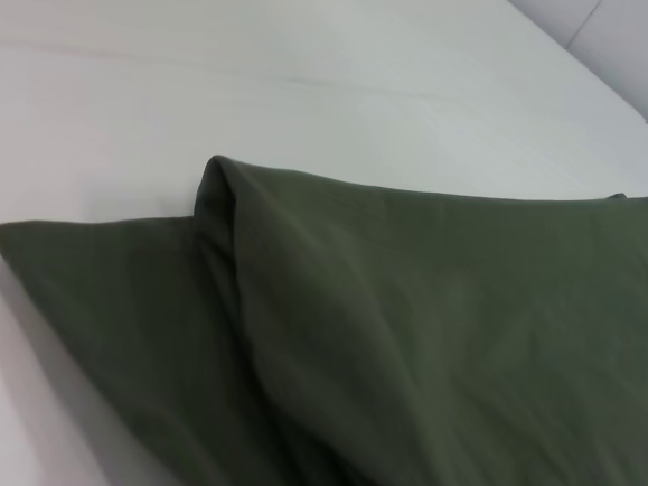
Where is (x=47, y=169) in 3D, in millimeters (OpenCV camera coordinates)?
(-126, -33, 309)

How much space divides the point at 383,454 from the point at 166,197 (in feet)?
0.54

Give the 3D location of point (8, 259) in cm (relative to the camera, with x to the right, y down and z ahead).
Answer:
(-12.0, 0.6, 25.8)

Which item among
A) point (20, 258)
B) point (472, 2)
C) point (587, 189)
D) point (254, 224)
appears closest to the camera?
point (20, 258)

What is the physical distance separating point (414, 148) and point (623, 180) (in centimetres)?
28.8

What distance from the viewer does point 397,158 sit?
0.49 metres

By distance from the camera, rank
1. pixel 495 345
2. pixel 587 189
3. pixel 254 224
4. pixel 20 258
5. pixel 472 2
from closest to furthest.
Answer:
pixel 20 258, pixel 254 224, pixel 495 345, pixel 587 189, pixel 472 2

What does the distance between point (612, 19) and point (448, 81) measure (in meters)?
0.47

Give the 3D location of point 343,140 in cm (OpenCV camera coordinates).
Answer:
(1.3, -7.0, 46.9)

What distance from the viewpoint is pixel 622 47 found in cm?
98.9

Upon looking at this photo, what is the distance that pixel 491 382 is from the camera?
33.7 cm

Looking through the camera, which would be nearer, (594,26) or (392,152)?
(392,152)

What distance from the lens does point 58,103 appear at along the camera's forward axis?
34.9 cm

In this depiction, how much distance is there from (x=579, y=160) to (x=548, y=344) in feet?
1.10

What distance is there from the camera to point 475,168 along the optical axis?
1.771ft

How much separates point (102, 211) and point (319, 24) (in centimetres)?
37.5

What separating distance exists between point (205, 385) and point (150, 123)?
175mm

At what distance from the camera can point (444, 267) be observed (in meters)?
0.39

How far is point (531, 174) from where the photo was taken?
58.6cm

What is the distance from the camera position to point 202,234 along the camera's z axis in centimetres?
31.0

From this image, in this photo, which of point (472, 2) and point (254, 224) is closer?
point (254, 224)

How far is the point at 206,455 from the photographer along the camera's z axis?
0.775 feet

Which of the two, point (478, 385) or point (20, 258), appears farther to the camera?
point (478, 385)
